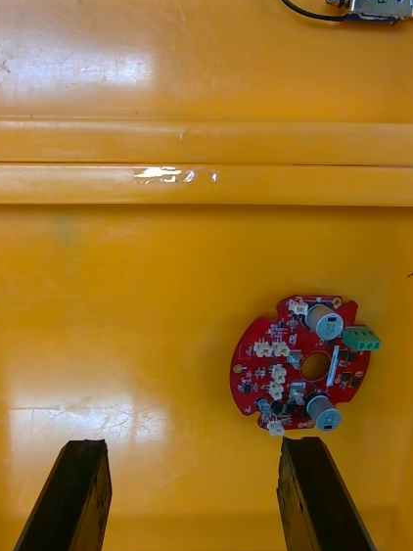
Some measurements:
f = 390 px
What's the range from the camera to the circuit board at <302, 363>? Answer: About 23.2 cm
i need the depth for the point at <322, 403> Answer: About 23.4 cm
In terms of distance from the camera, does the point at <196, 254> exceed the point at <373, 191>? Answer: Yes
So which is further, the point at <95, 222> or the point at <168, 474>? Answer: The point at <168, 474>
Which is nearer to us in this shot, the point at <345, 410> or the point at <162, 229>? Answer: The point at <162, 229>
